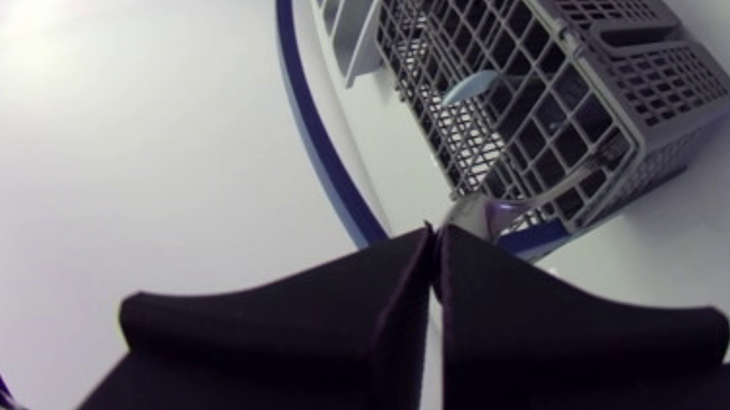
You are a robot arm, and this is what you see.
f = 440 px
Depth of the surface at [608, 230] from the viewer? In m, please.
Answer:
About 0.317 metres.
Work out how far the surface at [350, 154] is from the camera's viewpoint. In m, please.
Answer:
Depth: 0.869 metres.
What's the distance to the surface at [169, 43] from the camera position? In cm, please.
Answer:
92.2 centimetres or so.
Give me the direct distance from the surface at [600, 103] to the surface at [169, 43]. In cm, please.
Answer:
Roughly 100.2 centimetres in a straight line.
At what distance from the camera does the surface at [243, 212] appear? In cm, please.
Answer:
79.1 centimetres or so.
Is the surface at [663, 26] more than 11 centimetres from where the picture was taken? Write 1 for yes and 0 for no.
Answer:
1
